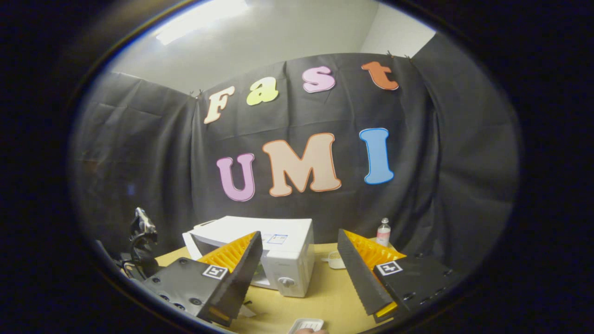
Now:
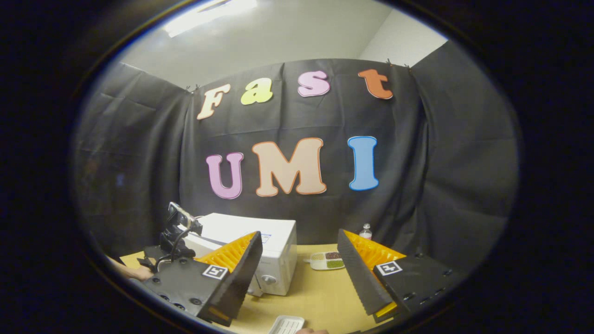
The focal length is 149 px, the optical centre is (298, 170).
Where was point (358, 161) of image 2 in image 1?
[371, 154]
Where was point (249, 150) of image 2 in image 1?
[259, 150]
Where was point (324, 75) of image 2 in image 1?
[327, 70]
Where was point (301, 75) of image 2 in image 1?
[305, 72]
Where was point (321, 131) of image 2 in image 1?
[331, 125]
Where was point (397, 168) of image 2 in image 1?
[410, 159]
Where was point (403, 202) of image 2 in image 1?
[419, 194]
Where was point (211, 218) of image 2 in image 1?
[225, 221]
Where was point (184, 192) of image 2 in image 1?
[197, 198]
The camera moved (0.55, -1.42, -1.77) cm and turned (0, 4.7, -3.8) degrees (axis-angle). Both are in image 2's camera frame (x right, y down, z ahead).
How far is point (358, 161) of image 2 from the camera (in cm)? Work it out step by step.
Same point in image 1: (371, 154)
Lens distortion: too large to triangulate
Depth by eye ≈ 69.1 cm
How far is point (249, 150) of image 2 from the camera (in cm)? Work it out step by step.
Same point in image 1: (259, 150)
Lens distortion: small
Corrected for the turn = (259, 150) rotated by (0, -4.7, 3.8) degrees = (247, 146)
Shift in y = 146 - 150 = -4 px, too small to triangulate
Depth by eye ≈ 77.0 cm
